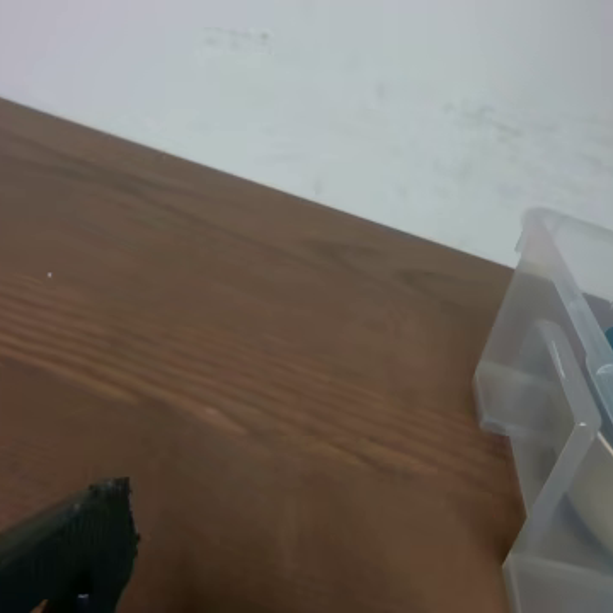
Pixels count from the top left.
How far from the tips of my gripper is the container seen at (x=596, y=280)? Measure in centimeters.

35 centimeters

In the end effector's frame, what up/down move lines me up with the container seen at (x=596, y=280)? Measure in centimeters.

down by 9 centimeters

